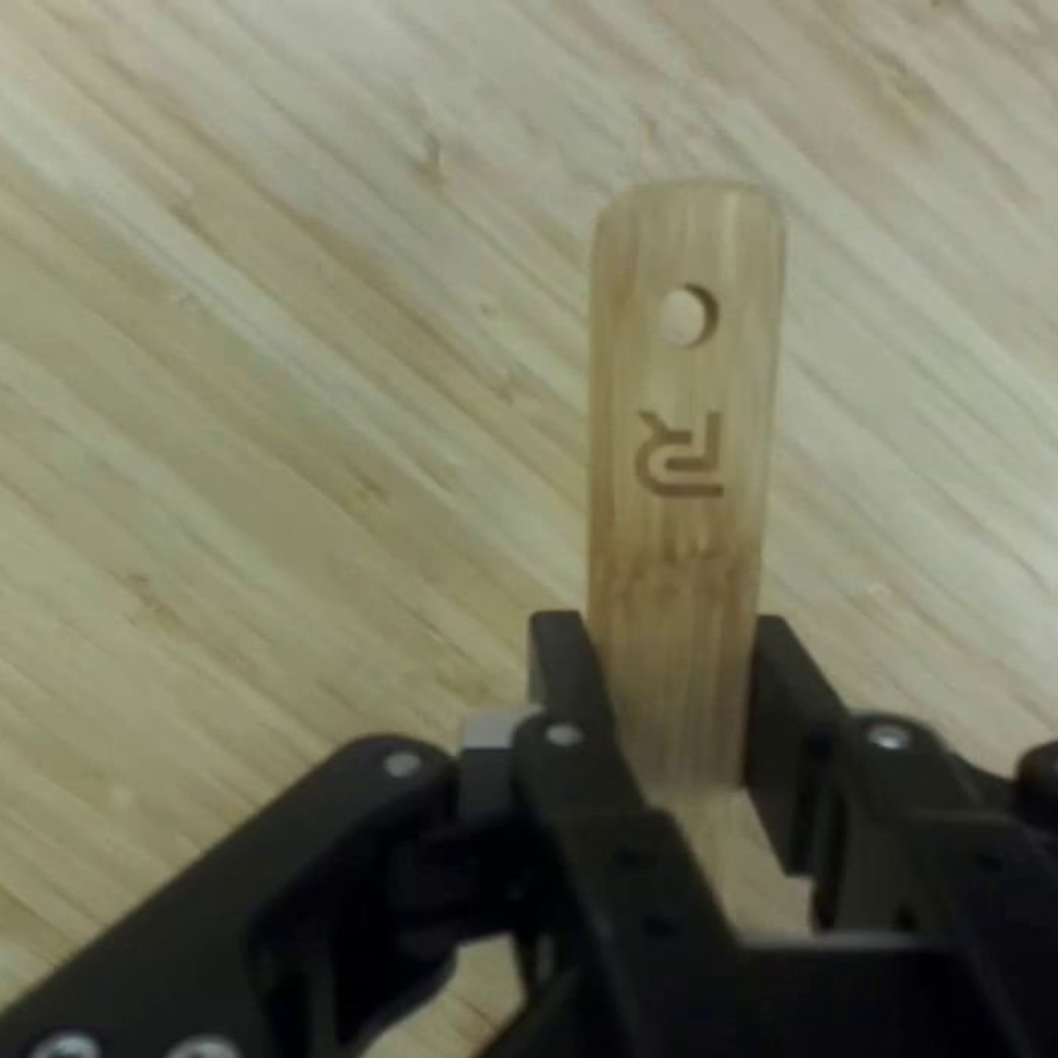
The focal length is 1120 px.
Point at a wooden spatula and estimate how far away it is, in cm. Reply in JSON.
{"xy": [688, 256], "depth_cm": 13.9}
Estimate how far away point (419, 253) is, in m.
0.211
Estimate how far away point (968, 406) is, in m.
0.213
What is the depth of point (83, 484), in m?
0.224
